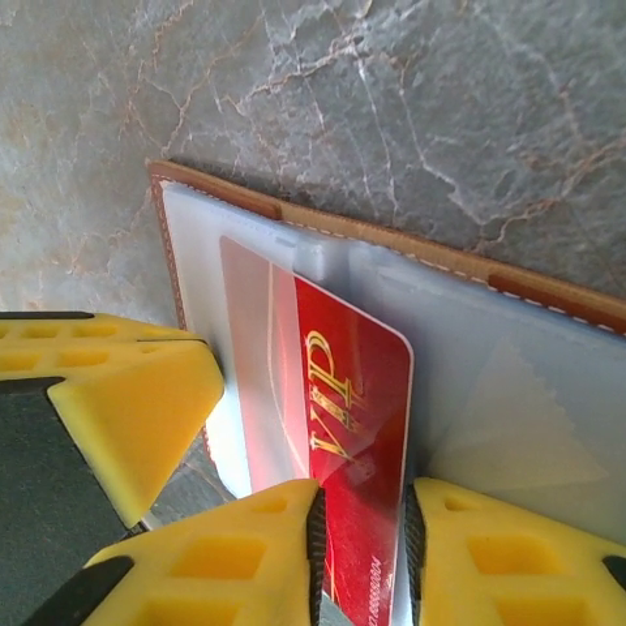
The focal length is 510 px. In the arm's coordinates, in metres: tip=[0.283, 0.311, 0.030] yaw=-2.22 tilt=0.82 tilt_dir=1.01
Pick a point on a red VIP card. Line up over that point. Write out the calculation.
Red VIP card: at (341, 391)
Going straight down, the gripper lands at: (375, 493)
Gap right in the picture ~ -0.010 m
Gap up in the picture ~ 0.018 m
Picture right, in the arm's axes = (cos(yaw), sin(yaw)) = (cos(-2.22), sin(-2.22)) = (-0.605, -0.797)
Picture up, in the arm's axes = (-sin(yaw), cos(yaw)) = (0.797, -0.605)
Move = gap right * picture right + gap up * picture up = -0.010 * (-0.605, -0.797) + 0.018 * (0.797, -0.605) = (0.020, -0.003) m
Goal = tip + move = (0.283, 0.311) + (0.020, -0.003) = (0.303, 0.308) m
Length of the move = sqrt(0.020**2 + (-0.003)**2) = 0.02022 m
Lined up to begin with (within 0.02 m)? 0.02022 >= 0.02, so no
